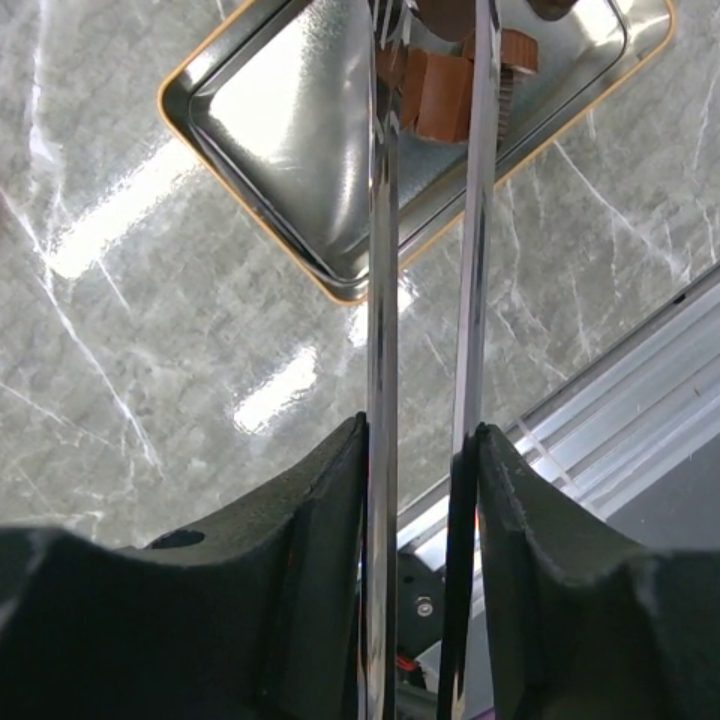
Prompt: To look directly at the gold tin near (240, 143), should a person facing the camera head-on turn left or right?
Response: right

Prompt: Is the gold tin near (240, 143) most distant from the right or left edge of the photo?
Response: right

